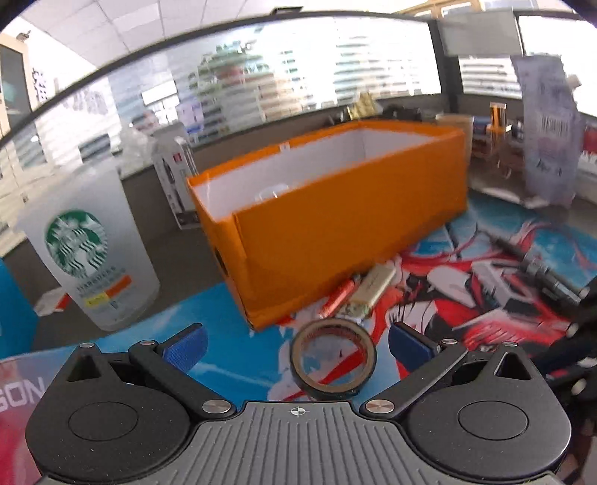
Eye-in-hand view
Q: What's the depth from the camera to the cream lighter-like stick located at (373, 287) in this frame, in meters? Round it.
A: 0.23m
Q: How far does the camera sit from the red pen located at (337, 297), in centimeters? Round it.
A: 22cm
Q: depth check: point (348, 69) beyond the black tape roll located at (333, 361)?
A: Yes
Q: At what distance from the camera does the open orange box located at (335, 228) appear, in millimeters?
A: 215mm
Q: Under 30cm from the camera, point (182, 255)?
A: No
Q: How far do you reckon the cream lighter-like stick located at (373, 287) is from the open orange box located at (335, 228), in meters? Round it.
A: 0.06m
